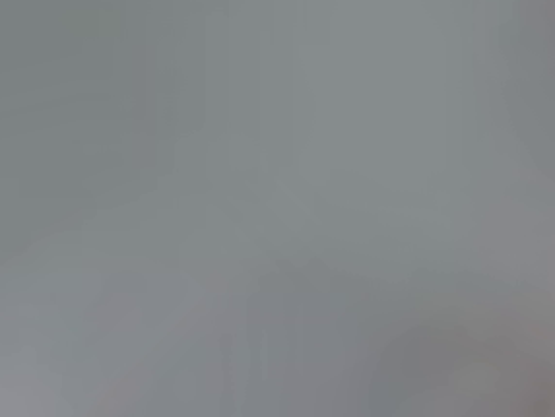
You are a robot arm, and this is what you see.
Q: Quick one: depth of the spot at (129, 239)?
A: Somewhere near 21.4 cm.
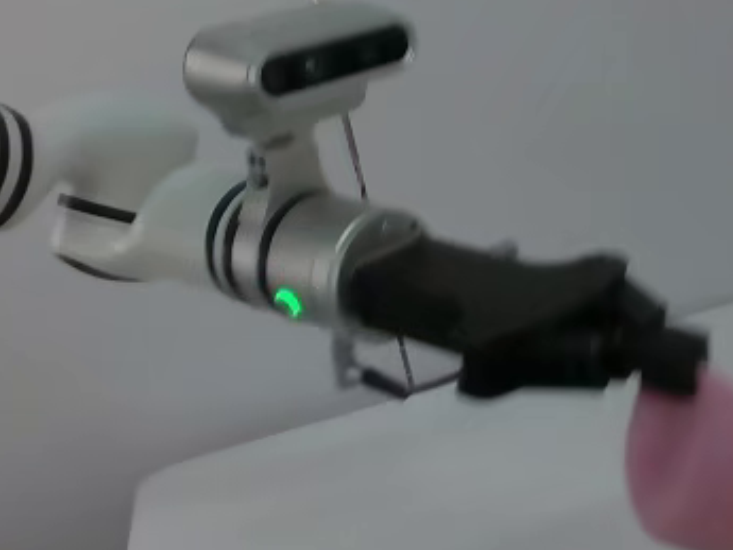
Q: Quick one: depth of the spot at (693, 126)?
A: Somewhere near 87.9 cm.
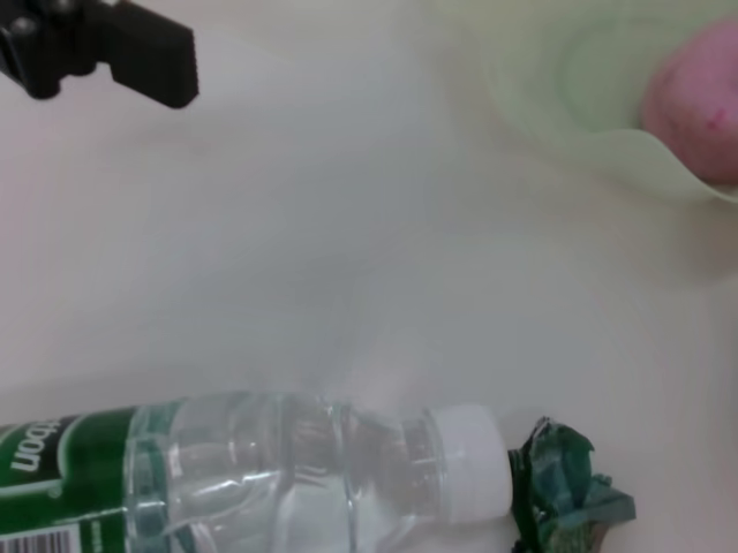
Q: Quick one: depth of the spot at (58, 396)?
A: Somewhere near 23.3 cm.
